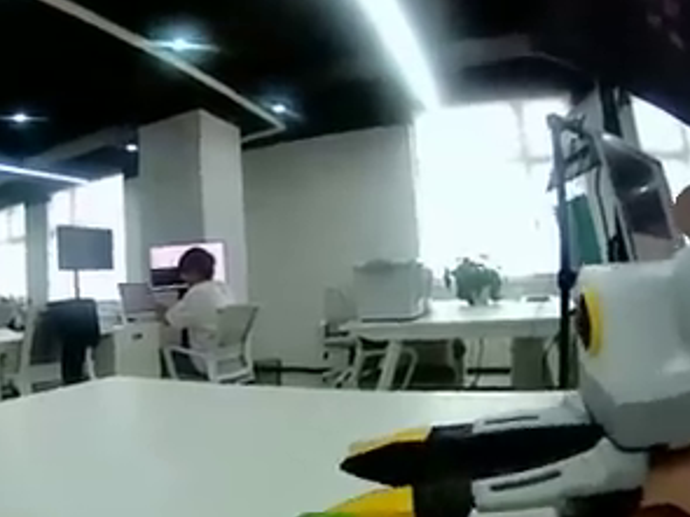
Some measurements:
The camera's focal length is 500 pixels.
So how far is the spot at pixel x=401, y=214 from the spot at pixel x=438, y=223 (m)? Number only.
0.41
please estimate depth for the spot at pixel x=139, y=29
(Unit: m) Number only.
3.05
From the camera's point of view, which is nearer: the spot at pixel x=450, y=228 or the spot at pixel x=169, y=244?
spot at pixel x=169, y=244
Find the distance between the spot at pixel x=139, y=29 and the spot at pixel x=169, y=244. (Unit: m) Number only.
1.93
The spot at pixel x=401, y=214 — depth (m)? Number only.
5.08
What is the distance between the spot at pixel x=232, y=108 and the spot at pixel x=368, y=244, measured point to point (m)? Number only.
1.96
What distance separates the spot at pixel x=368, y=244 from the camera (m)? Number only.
5.18
